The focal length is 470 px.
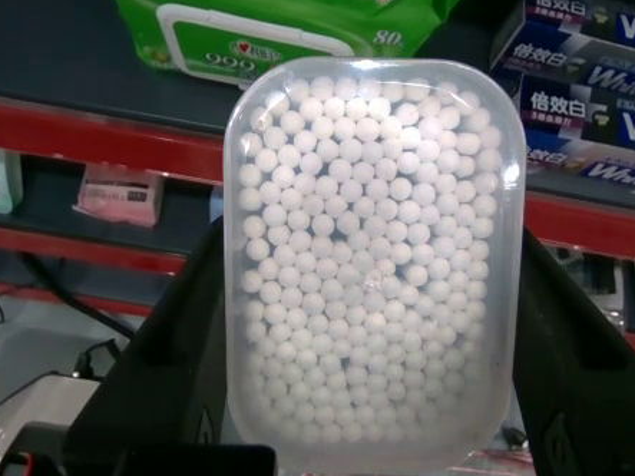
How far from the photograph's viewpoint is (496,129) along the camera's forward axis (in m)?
0.10

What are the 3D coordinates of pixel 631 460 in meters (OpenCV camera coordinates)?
(0.042, 0.030, 0.063)

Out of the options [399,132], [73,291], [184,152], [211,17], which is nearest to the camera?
[399,132]

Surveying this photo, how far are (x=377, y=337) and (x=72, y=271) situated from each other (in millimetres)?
1229

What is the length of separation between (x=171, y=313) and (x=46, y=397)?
3.470ft

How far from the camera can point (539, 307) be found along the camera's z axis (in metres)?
0.10

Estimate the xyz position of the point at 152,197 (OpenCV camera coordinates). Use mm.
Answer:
(-250, -60, 716)

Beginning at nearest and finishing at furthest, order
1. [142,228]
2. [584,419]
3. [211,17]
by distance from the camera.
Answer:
[584,419] → [211,17] → [142,228]

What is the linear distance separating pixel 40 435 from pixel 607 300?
1.03 metres

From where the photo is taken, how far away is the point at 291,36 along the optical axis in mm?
271

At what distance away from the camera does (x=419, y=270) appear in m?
0.10

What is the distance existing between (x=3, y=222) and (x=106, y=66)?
0.49 metres

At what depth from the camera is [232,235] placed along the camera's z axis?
0.10 m

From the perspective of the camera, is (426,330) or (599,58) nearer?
(426,330)

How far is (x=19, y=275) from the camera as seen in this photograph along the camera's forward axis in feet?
3.80

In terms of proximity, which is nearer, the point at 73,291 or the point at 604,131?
the point at 604,131

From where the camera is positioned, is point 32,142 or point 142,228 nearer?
point 32,142

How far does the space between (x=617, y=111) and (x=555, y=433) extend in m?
0.30

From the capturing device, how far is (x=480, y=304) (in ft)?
0.34

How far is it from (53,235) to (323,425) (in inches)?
28.64

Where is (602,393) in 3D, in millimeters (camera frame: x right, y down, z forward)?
(45, 25, 75)

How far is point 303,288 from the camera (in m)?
0.10

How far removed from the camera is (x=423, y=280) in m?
0.10
